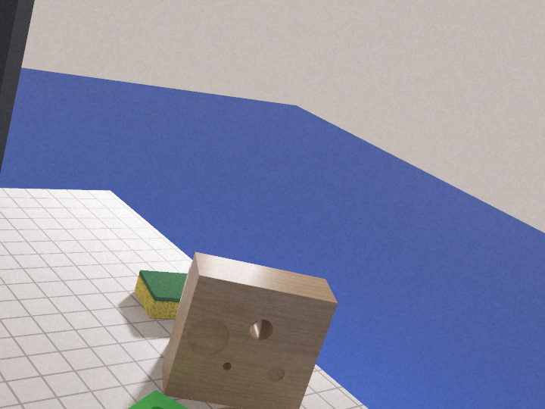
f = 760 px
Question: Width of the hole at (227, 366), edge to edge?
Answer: 1cm

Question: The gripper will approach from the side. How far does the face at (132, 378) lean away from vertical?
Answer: 90°

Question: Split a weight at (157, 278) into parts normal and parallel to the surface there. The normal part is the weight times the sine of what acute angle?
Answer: 90°

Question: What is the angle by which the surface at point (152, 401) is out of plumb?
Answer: 90°

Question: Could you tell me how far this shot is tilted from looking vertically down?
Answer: 73°

